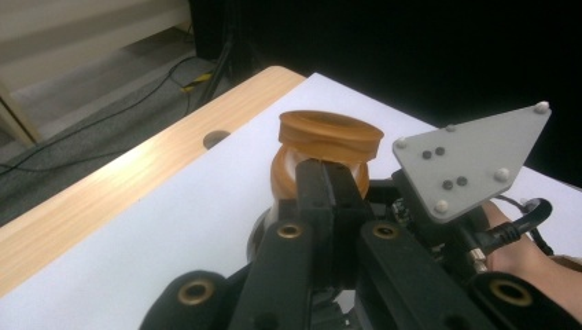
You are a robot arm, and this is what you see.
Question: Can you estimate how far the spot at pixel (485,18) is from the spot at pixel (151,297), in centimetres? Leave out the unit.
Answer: 85.7

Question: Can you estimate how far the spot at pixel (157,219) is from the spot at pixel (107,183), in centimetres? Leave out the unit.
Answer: 11.3

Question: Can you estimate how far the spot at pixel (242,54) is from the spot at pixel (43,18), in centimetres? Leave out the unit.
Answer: 77.6

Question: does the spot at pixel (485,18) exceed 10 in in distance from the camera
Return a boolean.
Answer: true

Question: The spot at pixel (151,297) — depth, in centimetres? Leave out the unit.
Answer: 29.9

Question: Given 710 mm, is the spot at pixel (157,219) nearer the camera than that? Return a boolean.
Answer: true

